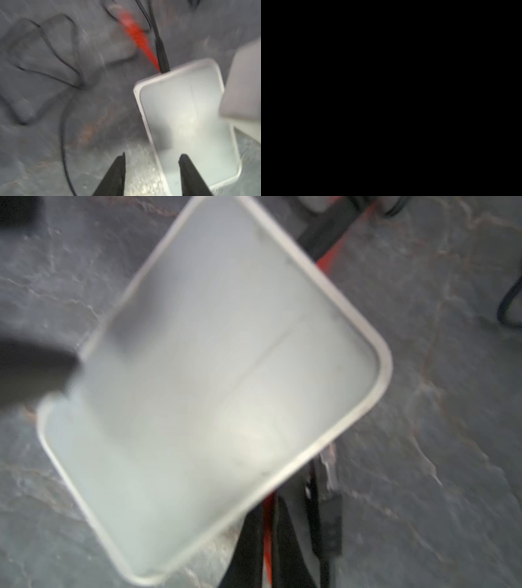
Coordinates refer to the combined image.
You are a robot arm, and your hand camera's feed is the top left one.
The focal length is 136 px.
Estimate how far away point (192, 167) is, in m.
0.079
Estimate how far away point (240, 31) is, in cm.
11.0
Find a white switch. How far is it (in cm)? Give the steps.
Pixel: (187, 118)
Opposite edges: (172, 69), (210, 189)
Span in the image = sqrt((210 - 172)**2 + (189 - 69)**2) = 126 px
True span ~ 9.5 cm
Depth = focal length * true span / span in the image = 136 * 9.5 / 126 = 10.3 cm
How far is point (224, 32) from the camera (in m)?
0.109
